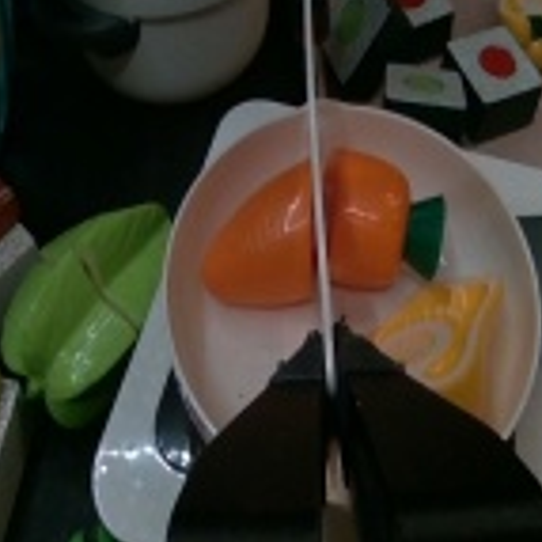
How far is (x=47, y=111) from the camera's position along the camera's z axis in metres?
0.321

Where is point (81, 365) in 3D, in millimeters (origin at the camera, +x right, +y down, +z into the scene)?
(-65, 25, 209)

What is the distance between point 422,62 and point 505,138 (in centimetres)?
5.8

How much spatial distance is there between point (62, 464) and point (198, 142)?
0.141m

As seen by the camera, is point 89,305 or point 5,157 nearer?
point 89,305

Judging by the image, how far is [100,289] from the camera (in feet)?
0.721

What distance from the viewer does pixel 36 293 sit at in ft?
0.692

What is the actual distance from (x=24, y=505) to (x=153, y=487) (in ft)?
0.214

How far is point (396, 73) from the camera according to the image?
302mm

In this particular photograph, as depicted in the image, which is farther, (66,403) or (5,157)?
(5,157)

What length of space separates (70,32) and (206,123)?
0.245ft

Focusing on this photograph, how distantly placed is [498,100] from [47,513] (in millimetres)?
247

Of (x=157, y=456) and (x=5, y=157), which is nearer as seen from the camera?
(x=157, y=456)

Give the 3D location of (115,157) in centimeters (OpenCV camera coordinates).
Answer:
(-7.9, -4.4, 30.6)

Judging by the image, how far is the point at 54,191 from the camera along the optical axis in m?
0.294

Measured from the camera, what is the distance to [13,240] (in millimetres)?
252

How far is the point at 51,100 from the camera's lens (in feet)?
1.066

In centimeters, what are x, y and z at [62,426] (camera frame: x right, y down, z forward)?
(-8.0, 4.5, 23.2)

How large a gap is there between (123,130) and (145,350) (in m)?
0.136

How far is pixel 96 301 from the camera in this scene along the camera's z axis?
217mm

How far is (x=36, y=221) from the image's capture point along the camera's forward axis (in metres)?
0.285
